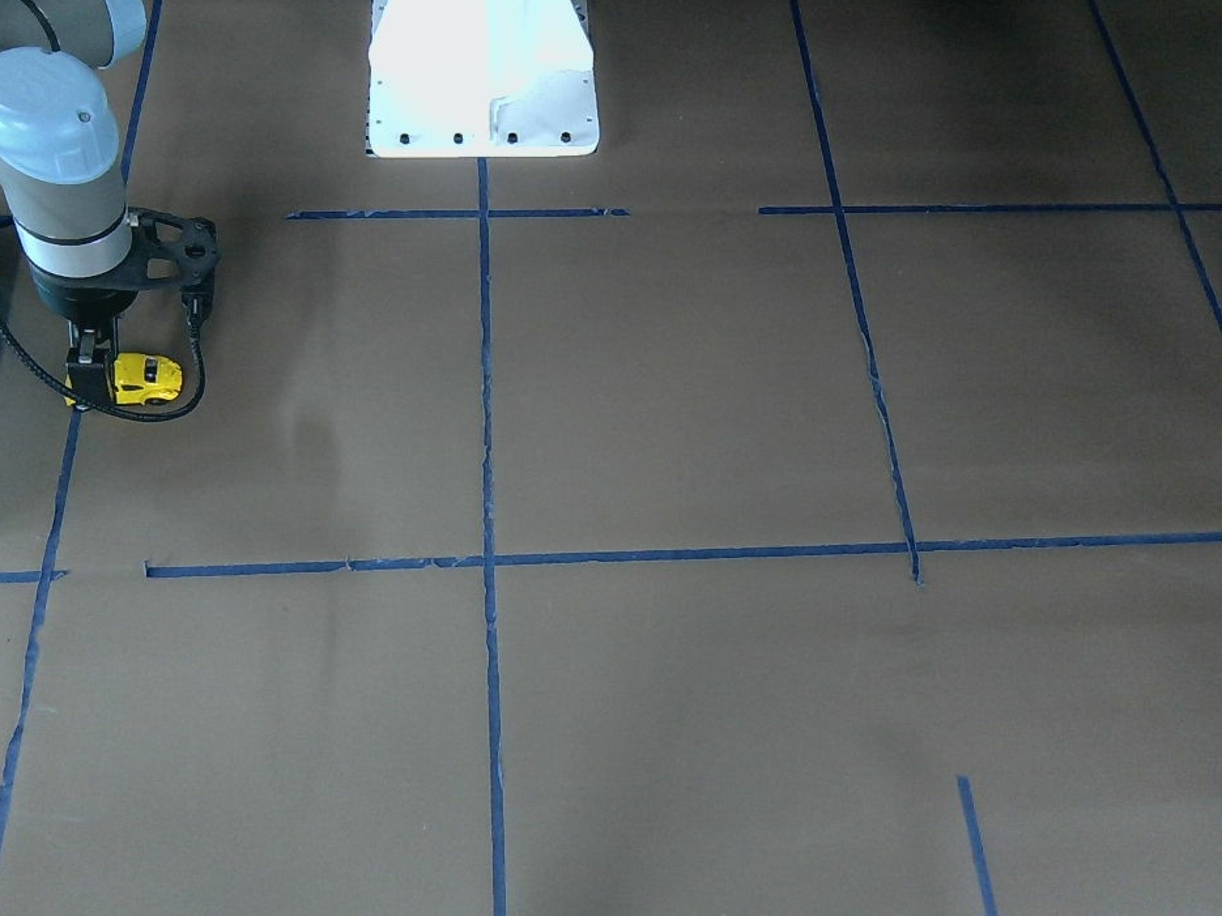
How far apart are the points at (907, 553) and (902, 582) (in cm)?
2.8
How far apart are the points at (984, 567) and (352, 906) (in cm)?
63.5
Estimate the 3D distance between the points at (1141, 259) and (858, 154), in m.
0.334
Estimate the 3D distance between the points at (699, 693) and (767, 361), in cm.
34.9
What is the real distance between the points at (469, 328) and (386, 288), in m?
0.105
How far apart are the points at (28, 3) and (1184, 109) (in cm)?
125.2
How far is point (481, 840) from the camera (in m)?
0.732
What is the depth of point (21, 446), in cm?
85.5
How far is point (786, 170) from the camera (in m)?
1.044
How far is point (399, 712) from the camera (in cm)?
77.6
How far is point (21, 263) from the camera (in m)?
0.943
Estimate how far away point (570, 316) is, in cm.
95.0
